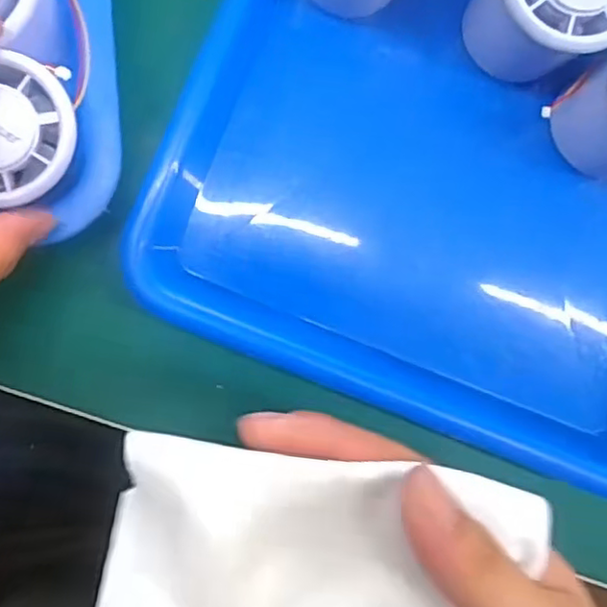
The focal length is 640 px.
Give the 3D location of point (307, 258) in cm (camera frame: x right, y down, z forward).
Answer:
(0.2, -2.2, 30.0)

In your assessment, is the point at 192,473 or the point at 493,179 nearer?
the point at 192,473

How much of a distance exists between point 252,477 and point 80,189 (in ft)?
0.44

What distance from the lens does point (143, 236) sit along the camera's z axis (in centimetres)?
26.1

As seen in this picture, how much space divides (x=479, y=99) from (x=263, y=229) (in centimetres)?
11.8

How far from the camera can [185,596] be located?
203 mm

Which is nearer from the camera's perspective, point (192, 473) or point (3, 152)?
point (192, 473)

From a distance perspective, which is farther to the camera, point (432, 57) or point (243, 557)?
point (432, 57)

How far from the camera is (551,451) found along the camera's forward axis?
0.30 meters

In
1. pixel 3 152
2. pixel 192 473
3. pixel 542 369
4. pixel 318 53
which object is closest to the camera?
pixel 192 473

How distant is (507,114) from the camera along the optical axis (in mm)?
303

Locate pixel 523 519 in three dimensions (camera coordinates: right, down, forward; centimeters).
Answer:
(7.0, 6.8, 22.5)

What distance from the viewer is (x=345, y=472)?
200 millimetres

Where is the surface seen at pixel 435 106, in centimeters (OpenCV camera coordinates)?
(6.2, -9.4, 30.1)

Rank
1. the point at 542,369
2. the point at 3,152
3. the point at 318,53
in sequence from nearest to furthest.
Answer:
the point at 3,152
the point at 318,53
the point at 542,369

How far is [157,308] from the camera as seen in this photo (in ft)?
0.89

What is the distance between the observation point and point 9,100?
0.21m

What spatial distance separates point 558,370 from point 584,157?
0.320ft

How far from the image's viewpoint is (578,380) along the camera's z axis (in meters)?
0.31

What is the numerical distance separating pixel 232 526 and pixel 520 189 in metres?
0.21

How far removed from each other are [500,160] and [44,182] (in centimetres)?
21.0

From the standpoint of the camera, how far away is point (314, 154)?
0.30 m

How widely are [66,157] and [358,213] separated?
14.2cm
